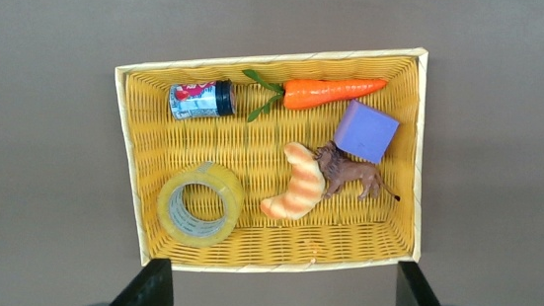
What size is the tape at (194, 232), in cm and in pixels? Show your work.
Actual size ≈ 11.9 cm
Edge pixels: (161, 223), (243, 190)
Apparent size = √((243 - 161)² + (223 - 190)²) = 88 px
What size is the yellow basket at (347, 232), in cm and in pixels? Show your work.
Actual size ≈ 38.0 cm
Edge pixels: (129, 172), (420, 156)
Apparent size = √((420 - 129)² + (172 - 156)²) = 291 px
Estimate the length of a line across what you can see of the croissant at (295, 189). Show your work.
Actual size ≈ 10.2 cm
Edge pixels: (284, 217), (311, 152)
Apparent size = √((311 - 284)² + (217 - 152)²) = 70 px
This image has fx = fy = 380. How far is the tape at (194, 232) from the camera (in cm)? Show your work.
Distance = focal length × actual size / apparent size = 380 × 11.9 / 88 = 51.4 cm
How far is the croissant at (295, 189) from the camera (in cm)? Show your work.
Distance = focal length × actual size / apparent size = 380 × 10.2 / 70 = 55.4 cm
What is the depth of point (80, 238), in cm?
58.2
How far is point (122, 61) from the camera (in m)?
0.533
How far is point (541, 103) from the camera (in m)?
0.541
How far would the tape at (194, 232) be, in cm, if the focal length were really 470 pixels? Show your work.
Distance = focal length × actual size / apparent size = 470 × 11.9 / 88 = 63.6 cm
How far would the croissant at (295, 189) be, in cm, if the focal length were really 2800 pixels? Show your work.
Distance = focal length × actual size / apparent size = 2800 × 10.2 / 70 = 408.0 cm
